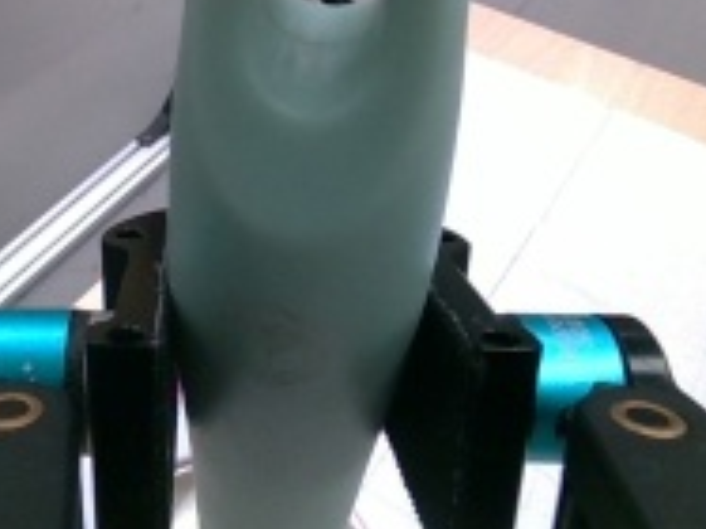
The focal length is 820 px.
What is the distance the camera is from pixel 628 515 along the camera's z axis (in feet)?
0.22

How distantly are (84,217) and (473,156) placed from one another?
2.954 feet

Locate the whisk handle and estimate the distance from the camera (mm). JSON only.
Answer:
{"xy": [311, 258], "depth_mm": 78}

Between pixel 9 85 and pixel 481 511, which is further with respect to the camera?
pixel 9 85

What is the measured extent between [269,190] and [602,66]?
73.1 cm

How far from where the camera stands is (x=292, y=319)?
83 mm

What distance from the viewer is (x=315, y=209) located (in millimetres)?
75

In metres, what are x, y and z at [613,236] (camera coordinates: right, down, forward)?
(0.173, -0.020, 0.602)

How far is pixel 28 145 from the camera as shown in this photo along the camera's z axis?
145.8 cm

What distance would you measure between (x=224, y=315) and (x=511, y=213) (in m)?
0.53

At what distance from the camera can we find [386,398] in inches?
3.86

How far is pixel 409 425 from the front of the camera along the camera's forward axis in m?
0.10

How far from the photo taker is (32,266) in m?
1.27

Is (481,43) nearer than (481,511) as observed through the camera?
No

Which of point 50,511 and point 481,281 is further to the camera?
point 481,281

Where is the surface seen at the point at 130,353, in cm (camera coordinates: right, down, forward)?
(-2.2, 0.9, 7.7)

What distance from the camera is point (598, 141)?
0.67 meters

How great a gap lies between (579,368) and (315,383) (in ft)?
0.09
